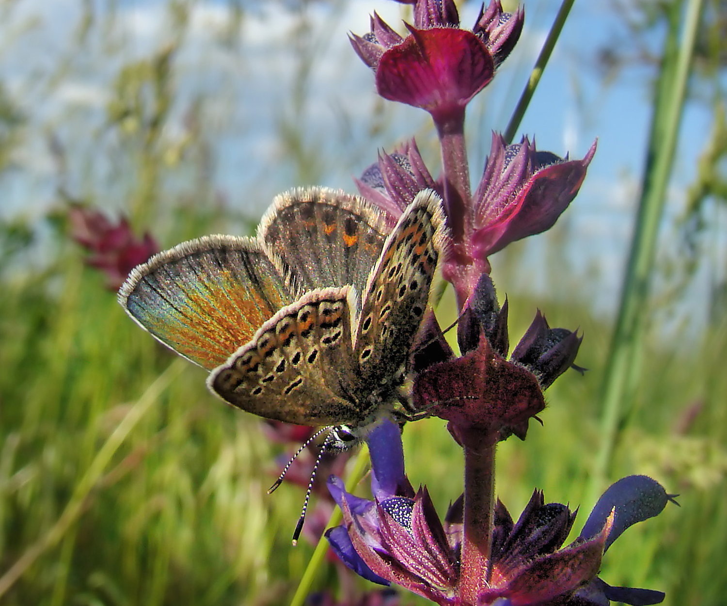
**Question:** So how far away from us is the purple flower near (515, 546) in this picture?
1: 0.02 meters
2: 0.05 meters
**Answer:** 2: 0.05 meters

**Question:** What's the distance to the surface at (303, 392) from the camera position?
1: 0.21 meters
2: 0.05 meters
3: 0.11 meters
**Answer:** 2: 0.05 meters

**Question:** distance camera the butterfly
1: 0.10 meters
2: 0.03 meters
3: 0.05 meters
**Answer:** 3: 0.05 meters

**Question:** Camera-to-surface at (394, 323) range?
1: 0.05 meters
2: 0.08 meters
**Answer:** 1: 0.05 meters

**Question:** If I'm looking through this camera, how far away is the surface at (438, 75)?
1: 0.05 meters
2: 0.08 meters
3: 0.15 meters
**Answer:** 1: 0.05 meters

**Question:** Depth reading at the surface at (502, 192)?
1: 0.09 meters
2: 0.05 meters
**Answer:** 2: 0.05 meters

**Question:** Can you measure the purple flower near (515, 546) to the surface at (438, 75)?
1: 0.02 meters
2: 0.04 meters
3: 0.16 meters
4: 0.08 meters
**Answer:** 1: 0.02 meters

